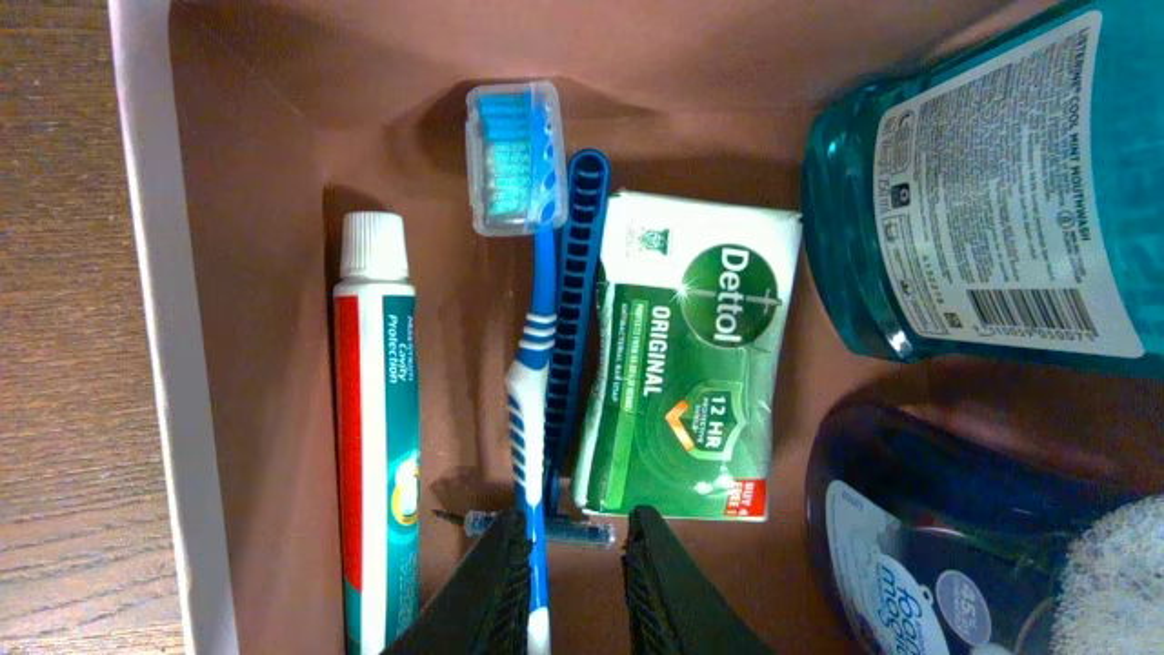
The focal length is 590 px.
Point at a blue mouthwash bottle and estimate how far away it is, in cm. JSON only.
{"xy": [984, 162], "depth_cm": 11.5}
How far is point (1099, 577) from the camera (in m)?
0.100
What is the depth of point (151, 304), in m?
0.086
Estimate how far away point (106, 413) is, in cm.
16.8
